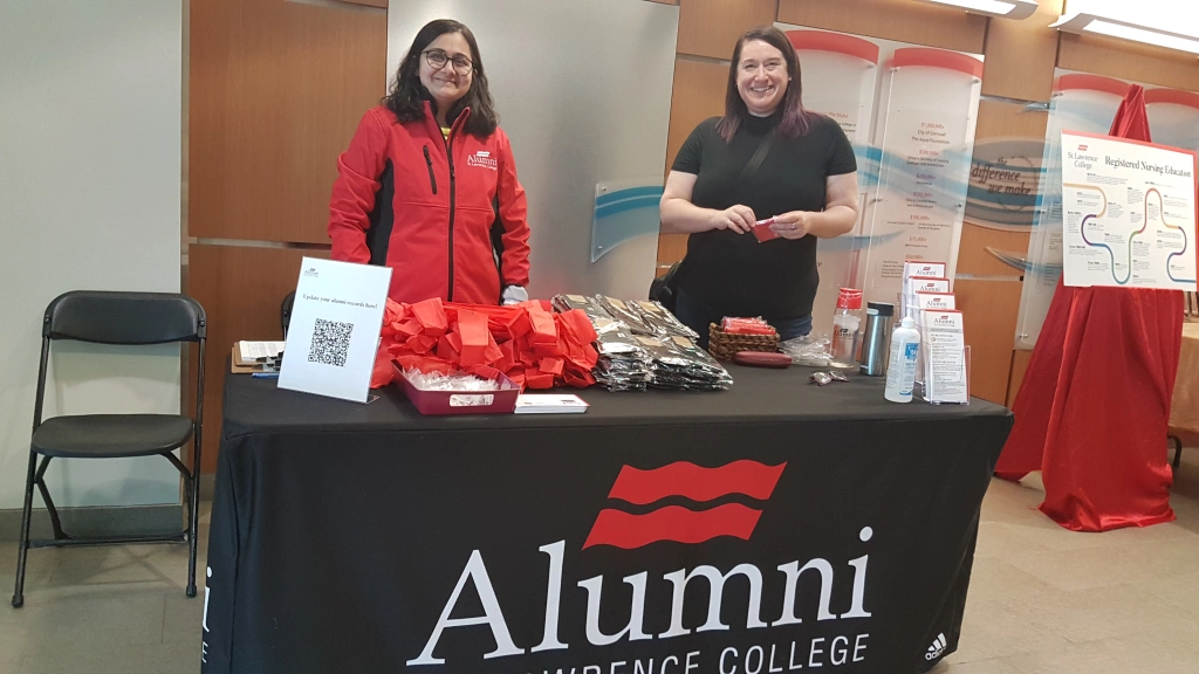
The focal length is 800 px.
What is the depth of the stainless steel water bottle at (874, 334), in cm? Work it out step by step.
Edge pixels: (882, 302), (871, 376)
Physical size ≈ 19.4 cm
Size in pixels = √((882 − 871)² + (376 − 302)²) = 75 px
Depth = focal length × physical size / size in pixels = 800 × 19.4 / 75 = 206.9 cm
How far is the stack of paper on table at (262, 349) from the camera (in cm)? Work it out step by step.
Edge pixels: (231, 349), (284, 349)
Physical size ≈ 11.4 cm
Size in pixels = 284 − 231 = 53 px
Depth = focal length × physical size / size in pixels = 800 × 11.4 / 53 = 172.1 cm
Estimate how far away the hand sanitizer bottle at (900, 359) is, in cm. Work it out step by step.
Edge pixels: (909, 316), (898, 403)
Physical size ≈ 19.9 cm
Size in pixels = √((909 − 898)² + (403 − 316)²) = 88 px
Depth = focal length × physical size / size in pixels = 800 × 19.9 / 88 = 180.9 cm
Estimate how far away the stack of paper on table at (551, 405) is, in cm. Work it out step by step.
Edge pixels: (515, 403), (587, 403)
Physical size ≈ 13.8 cm
Size in pixels = 587 − 515 = 72 px
Depth = focal length × physical size / size in pixels = 800 × 13.8 / 72 = 153.3 cm
